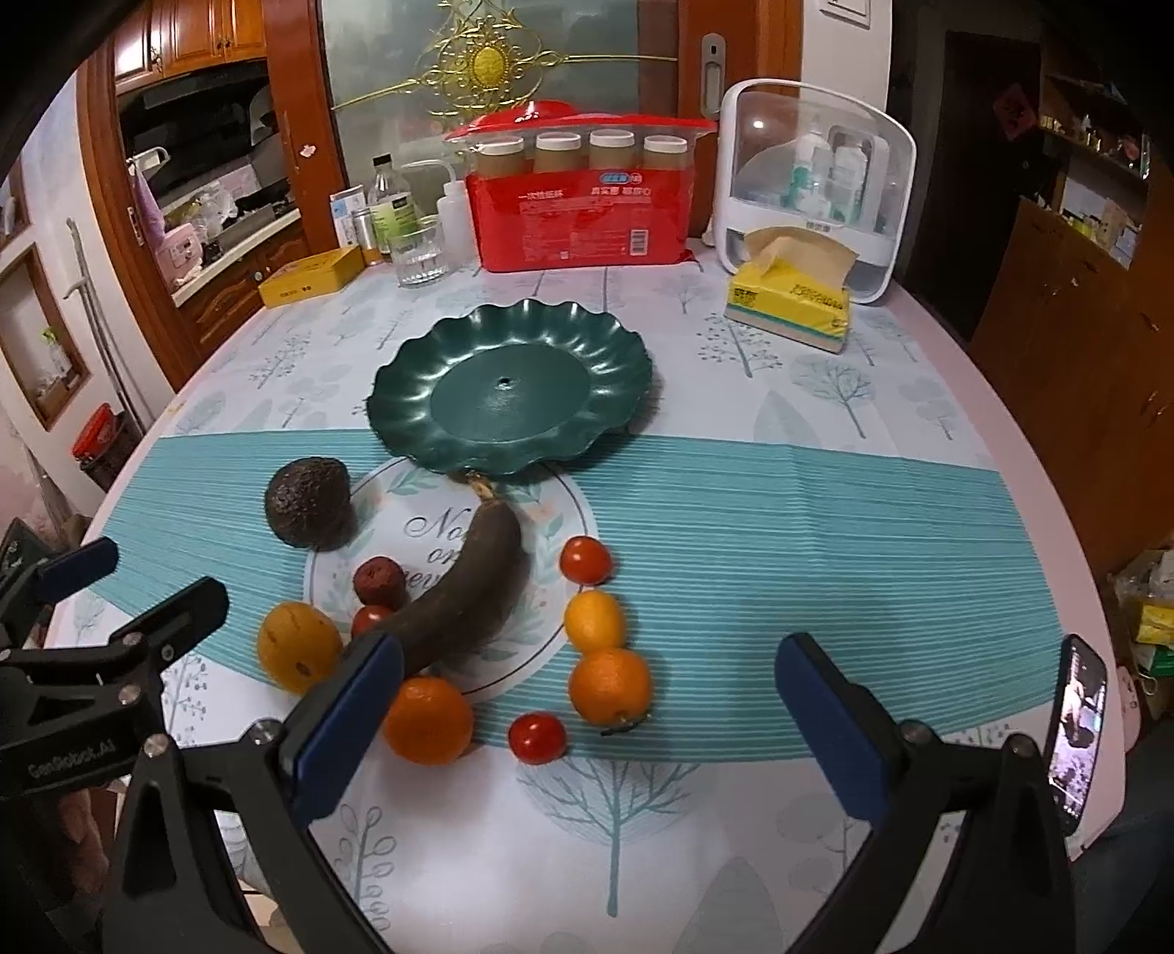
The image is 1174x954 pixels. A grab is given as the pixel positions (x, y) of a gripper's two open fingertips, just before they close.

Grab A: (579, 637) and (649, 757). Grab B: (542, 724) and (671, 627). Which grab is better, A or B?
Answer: A

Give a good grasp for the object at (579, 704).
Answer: [[547, 692], [671, 699]]

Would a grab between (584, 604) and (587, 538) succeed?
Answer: Yes

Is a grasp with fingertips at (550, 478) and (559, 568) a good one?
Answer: No

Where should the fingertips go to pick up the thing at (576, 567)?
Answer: [[580, 521], [592, 625]]

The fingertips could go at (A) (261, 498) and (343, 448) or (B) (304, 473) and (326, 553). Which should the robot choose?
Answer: B

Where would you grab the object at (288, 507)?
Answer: [[270, 541], [360, 483]]

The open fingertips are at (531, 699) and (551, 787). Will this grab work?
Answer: Yes

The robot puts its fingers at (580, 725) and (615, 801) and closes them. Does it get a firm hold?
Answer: No

